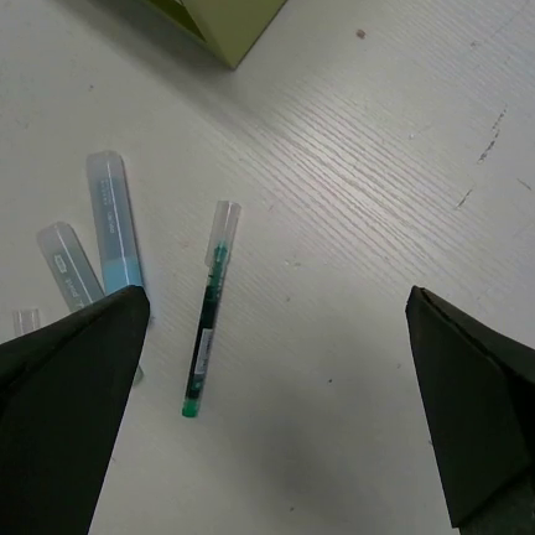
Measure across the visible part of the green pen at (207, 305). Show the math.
Physical span ≈ 14.2 cm
Endpoints: (185, 416), (229, 202)
Span in the image = √((229 − 185)² + (416 − 202)²) = 218 px
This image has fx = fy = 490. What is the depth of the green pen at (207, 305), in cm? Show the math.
Distance from the camera = focal length × physical span / span in the image = 490 × 14.2 / 218 = 31.9 cm
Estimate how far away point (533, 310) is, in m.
0.301
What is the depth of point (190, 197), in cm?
32.4
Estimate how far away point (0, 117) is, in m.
0.339
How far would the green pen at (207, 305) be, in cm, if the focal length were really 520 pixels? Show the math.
Distance from the camera = focal length × physical span / span in the image = 520 × 14.2 / 218 = 33.9 cm
